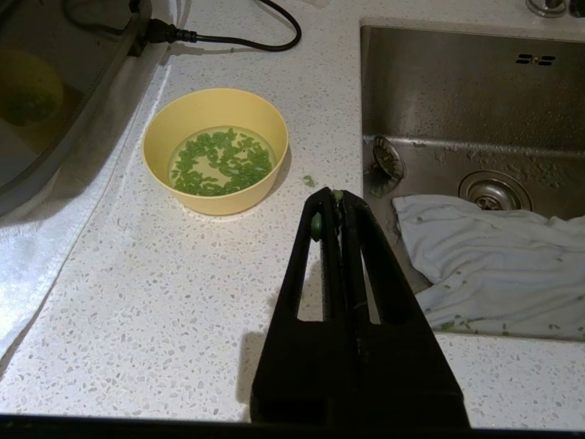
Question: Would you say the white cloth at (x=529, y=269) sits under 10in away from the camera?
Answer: No.

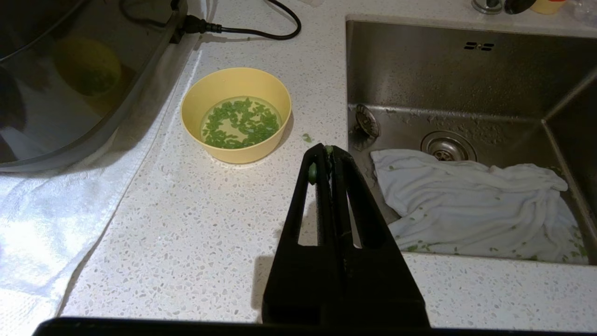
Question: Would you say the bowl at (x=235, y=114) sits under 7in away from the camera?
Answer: No.

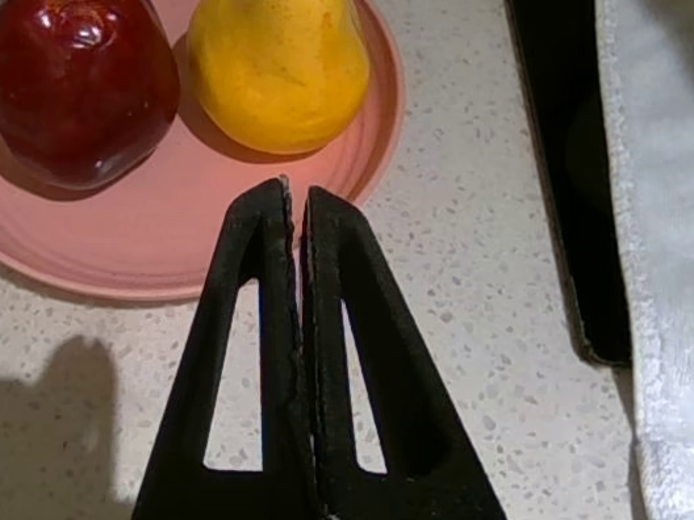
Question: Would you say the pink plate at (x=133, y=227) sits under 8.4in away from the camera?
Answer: No.

